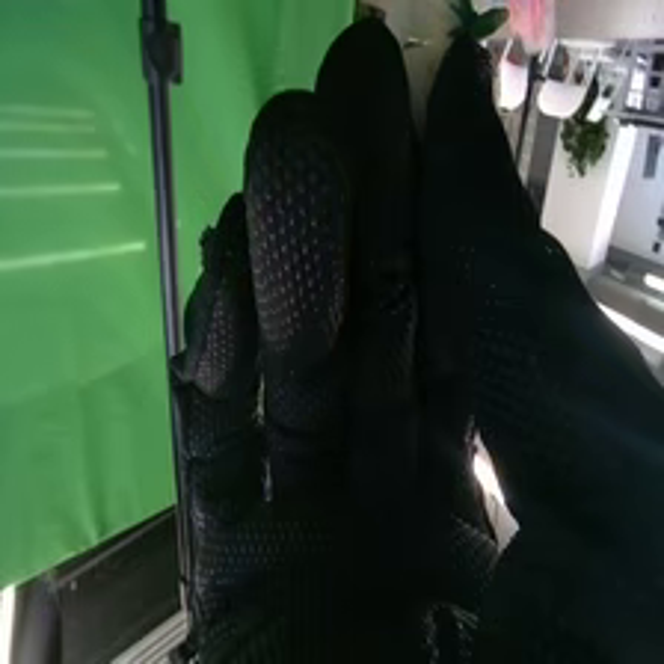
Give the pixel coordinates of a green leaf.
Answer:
[478,22]

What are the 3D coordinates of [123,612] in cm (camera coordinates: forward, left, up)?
(200.2, 127.9, -96.0)

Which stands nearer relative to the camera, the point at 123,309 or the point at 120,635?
the point at 123,309

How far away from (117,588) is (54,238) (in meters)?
1.674

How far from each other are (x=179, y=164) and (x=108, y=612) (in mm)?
1794

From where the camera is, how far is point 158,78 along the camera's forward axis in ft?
1.029

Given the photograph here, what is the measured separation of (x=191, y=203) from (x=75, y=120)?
321 millimetres

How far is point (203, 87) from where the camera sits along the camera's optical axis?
3.460ft

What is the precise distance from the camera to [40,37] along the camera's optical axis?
0.825m

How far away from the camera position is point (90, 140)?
925 mm

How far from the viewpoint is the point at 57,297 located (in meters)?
0.960

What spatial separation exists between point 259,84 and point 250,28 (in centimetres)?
10.0

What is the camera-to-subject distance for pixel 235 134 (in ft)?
3.753

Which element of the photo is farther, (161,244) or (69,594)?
(69,594)

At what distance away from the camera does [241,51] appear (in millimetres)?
1092

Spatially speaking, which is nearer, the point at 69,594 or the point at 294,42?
the point at 294,42

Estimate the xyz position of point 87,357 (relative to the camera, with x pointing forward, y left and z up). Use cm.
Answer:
(103.9, 77.5, -4.9)

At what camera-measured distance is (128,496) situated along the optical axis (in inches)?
47.90
